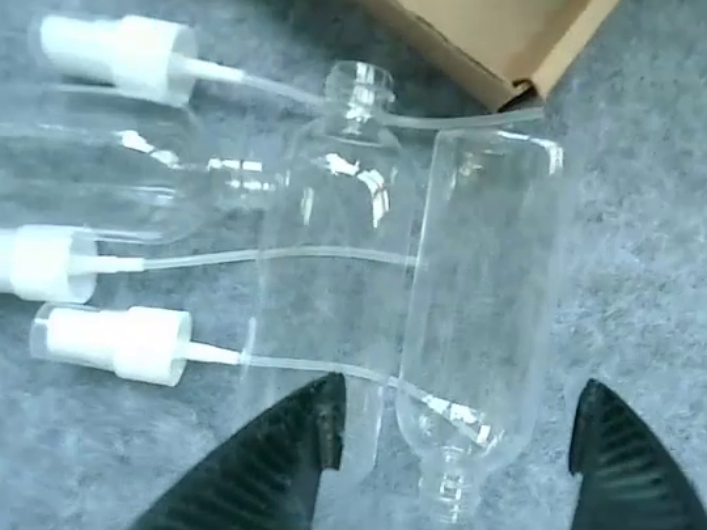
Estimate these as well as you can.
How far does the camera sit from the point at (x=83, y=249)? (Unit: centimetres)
About 19.6 cm from the camera.
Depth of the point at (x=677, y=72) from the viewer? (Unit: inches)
Its depth is about 7.2 in.
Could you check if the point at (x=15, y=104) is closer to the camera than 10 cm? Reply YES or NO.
NO
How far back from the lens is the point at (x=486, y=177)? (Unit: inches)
It's roughly 7.4 in from the lens.
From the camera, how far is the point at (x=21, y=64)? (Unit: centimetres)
Its depth is about 19.4 cm.
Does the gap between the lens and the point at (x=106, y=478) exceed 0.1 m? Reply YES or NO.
YES
